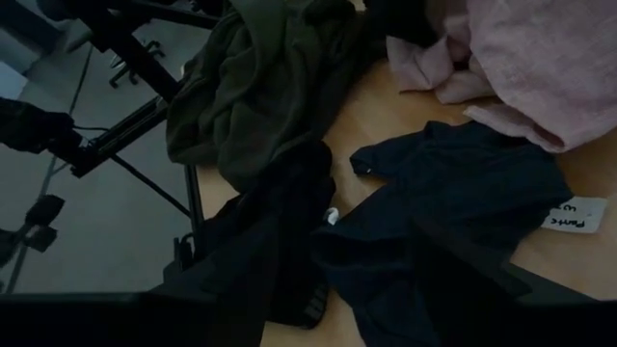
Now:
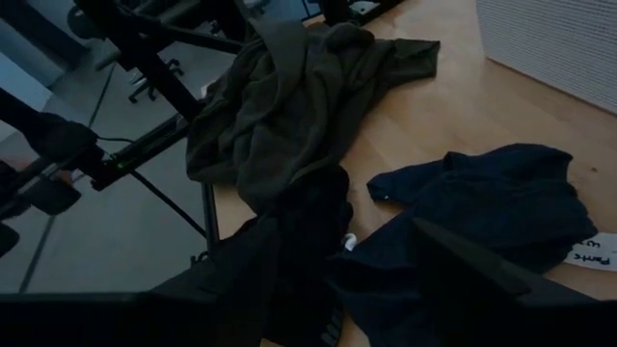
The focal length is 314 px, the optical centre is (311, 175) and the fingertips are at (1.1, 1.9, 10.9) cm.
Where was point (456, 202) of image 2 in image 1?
[435, 171]
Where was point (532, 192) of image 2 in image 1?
[510, 158]
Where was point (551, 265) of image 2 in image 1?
[529, 230]
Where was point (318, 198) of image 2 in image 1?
[301, 174]
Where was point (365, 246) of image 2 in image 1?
[348, 220]
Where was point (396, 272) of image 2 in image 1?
[379, 244]
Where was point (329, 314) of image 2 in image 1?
[313, 288]
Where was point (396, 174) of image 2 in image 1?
[378, 148]
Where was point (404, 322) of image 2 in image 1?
[387, 292]
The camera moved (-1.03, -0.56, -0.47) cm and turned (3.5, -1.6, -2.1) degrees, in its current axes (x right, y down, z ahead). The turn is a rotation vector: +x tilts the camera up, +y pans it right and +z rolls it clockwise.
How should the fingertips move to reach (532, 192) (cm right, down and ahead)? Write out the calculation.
Same point in image 1: (510, 158)
Lens distortion: small
Without the rotation = (510, 158) rotated by (-3.5, 1.6, 2.1) degrees = (523, 185)
Parallax in x = 523 - 532 = -9 px, too small to triangulate
Depth by eye: about 23.4 cm
Right of the camera: about 16.7 cm
Down from the camera: about 1.3 cm
From the fingertips = (right, down, depth) - fingertips = (16.7, 1.3, 23.4) - (1.1, 1.9, 10.9) = (15.6, -0.6, 12.5) cm
If I closed now, would that point be between the fingertips? no
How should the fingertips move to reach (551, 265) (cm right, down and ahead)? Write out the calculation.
Same point in image 1: (529, 230)
Lens distortion: small
Without the rotation = (529, 230) rotated by (-3.5, 1.6, 2.1) degrees = (543, 260)
Parallax in x = 543 - 551 = -8 px, too small to triangulate
Depth by eye: about 24.3 cm
Right of the camera: about 18.9 cm
Down from the camera: about 7.1 cm
From the fingertips = (right, down, depth) - fingertips = (18.9, 7.1, 24.3) - (1.1, 1.9, 10.9) = (17.8, 5.2, 13.4) cm
If I closed now, would that point be between the fingertips? no
